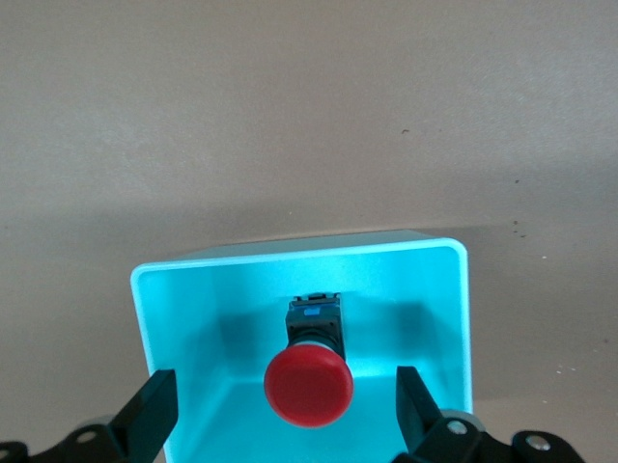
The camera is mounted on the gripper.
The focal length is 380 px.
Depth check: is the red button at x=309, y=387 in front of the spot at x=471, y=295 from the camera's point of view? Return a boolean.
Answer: True
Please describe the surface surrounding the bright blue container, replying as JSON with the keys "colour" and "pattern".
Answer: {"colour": "greyish beige", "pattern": "plain with a few small specks"}
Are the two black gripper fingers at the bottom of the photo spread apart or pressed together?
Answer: The two gripper fingers are spread apart.
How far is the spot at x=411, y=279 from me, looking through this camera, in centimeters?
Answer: 21.7
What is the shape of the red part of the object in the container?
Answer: Round, like a disc
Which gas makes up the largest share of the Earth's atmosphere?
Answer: Nitrogen makes up the largest share of the Earth's atmosphere.
